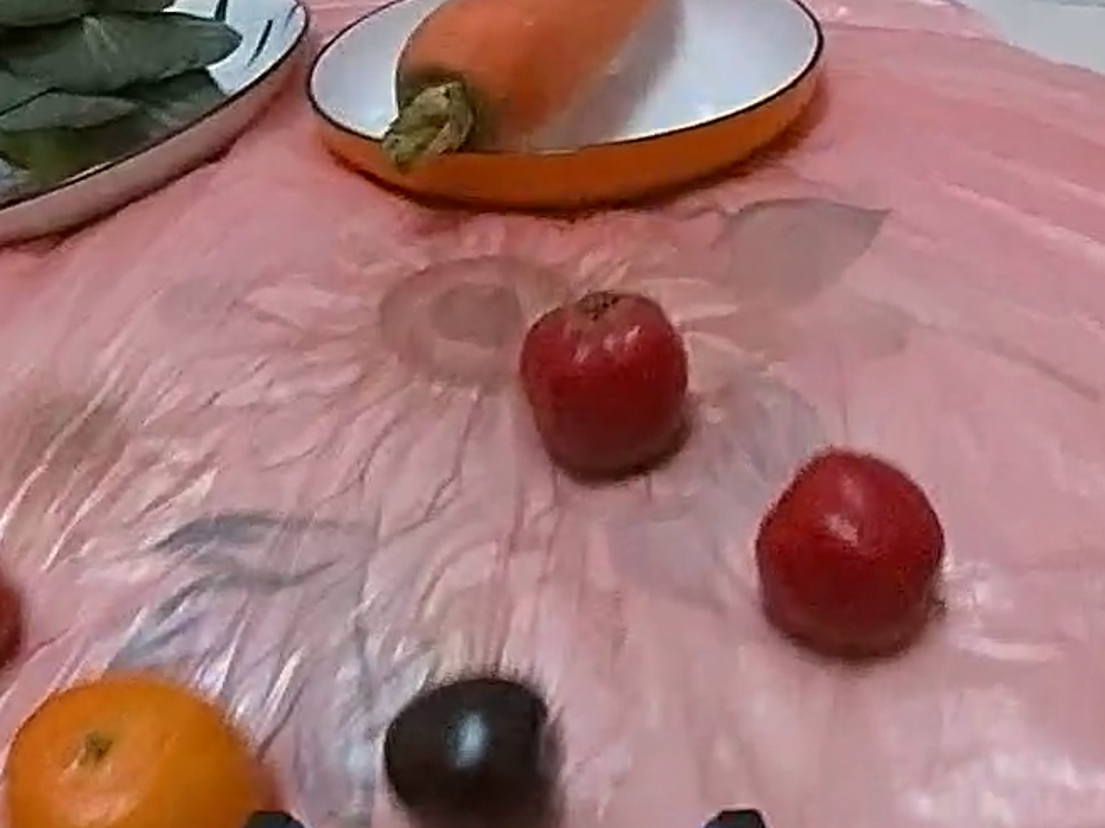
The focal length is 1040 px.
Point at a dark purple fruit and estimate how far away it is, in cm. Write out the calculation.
Location: (471, 761)
Endpoints: (385, 765), (557, 765)
Span in pixels = 557 - 385 = 172 px
Actual span ~ 2.7 cm
Depth = focal length * actual span / span in pixels = 1040 * 2.7 / 172 = 16.3 cm
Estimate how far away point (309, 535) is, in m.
0.21
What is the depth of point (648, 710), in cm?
17.3
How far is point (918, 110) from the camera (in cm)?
28.5
